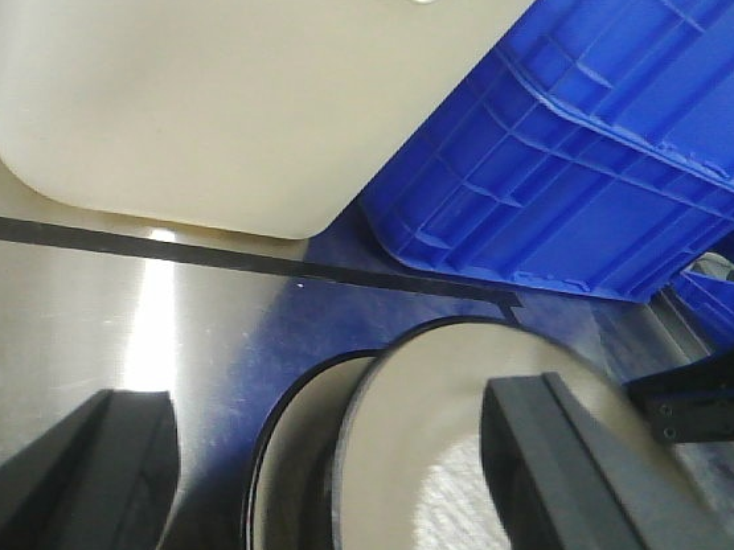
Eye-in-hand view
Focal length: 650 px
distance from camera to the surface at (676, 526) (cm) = 8
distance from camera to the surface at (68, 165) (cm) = 33
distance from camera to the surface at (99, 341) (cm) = 31
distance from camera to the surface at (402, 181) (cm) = 49
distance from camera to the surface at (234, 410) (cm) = 33
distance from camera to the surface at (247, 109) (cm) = 32
